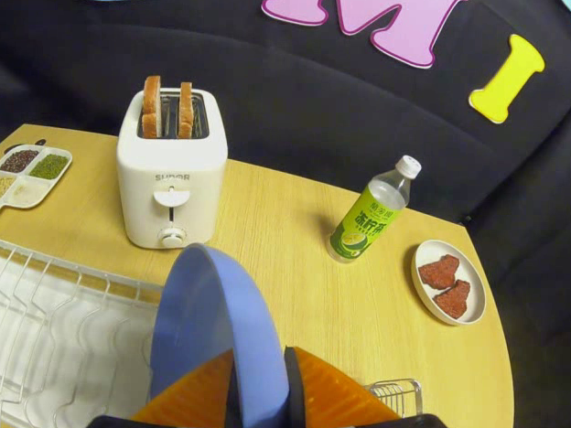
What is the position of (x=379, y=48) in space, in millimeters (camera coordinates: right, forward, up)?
(177, 458, 354)

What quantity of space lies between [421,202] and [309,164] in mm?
377

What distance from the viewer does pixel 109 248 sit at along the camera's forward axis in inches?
13.51

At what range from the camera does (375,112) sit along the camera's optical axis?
0.571 m

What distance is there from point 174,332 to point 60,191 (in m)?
0.339

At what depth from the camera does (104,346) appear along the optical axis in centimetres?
24.9

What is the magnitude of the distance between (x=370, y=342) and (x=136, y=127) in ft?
1.423

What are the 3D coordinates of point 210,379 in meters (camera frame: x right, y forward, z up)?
(-0.030, 0.101, -0.076)

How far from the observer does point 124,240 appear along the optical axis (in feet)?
1.177

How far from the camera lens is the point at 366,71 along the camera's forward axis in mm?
499

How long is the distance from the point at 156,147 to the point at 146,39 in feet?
1.057

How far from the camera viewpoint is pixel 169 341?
0.705 feet

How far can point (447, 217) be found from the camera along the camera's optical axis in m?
0.880

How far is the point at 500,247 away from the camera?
2.726 feet

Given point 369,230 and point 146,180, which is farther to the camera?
point 369,230

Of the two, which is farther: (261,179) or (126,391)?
(261,179)

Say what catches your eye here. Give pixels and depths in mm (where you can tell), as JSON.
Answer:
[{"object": "light wooden tabletop", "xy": [317, 295], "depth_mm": 402}, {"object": "small wire basket", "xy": [400, 394]}, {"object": "white two-slot toaster", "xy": [172, 176], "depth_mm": 279}, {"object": "round blue plate", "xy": [212, 323]}, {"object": "green label", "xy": [371, 213], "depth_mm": 390}, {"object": "white wire dish rack", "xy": [16, 333]}]

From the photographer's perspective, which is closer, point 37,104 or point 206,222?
point 206,222
